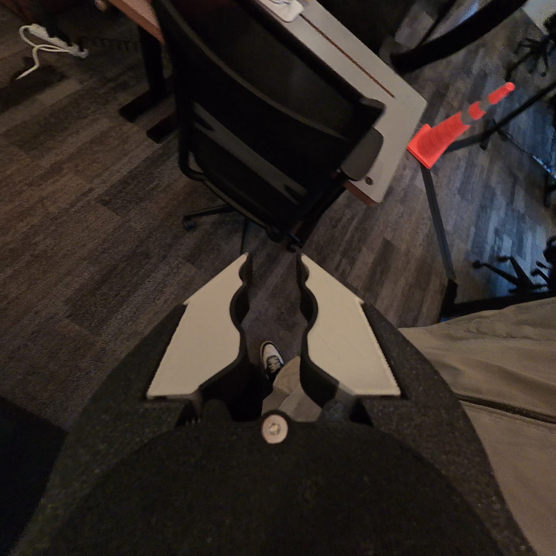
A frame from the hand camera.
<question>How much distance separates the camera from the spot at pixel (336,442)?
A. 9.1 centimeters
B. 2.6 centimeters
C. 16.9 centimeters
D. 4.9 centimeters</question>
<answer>D</answer>
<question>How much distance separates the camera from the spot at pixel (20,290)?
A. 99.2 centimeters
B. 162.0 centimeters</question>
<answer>A</answer>
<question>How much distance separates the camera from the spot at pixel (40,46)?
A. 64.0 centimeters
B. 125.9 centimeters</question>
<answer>B</answer>
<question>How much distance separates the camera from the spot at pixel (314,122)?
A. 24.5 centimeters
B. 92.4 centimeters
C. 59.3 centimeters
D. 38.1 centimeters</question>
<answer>D</answer>
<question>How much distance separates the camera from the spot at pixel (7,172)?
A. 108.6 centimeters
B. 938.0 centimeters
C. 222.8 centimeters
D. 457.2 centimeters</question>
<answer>A</answer>
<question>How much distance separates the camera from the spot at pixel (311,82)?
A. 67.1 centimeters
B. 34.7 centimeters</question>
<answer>B</answer>
